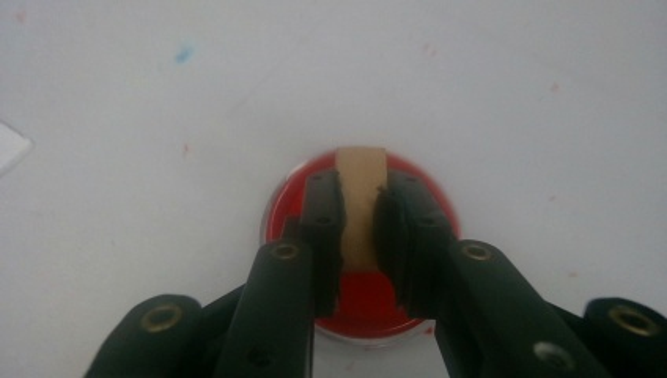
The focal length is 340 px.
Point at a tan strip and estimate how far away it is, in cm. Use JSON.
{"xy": [362, 202], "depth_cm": 9.7}
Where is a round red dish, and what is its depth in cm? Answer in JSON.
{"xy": [365, 307], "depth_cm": 11.9}
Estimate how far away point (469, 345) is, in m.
0.06
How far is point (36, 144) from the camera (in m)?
0.16
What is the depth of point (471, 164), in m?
0.17
